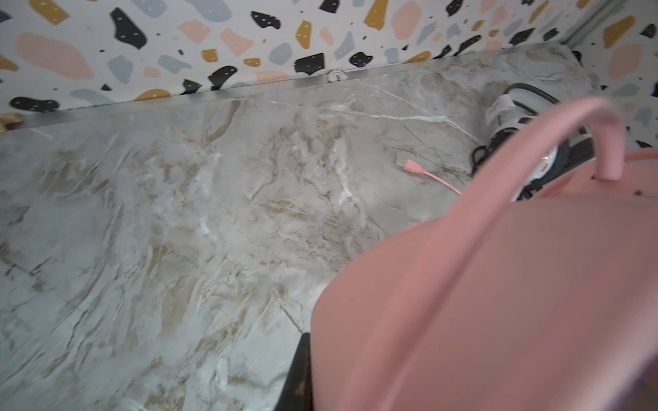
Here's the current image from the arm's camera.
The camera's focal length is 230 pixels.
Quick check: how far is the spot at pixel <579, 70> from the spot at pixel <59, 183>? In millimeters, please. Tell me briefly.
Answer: Around 972mm.
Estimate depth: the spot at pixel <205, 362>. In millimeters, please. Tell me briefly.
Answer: Close to 262mm.
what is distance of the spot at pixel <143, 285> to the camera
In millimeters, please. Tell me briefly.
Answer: Roughly 274mm from the viewpoint.
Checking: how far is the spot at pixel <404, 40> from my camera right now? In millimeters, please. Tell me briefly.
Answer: About 430mm from the camera.
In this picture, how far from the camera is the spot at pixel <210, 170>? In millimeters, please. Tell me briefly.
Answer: Somewhere near 326mm.
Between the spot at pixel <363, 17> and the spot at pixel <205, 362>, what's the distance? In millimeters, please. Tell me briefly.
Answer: Best guess: 502mm.
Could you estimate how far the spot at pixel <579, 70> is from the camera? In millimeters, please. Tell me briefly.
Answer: About 518mm.
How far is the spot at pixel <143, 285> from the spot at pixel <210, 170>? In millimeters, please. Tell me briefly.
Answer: ~156mm
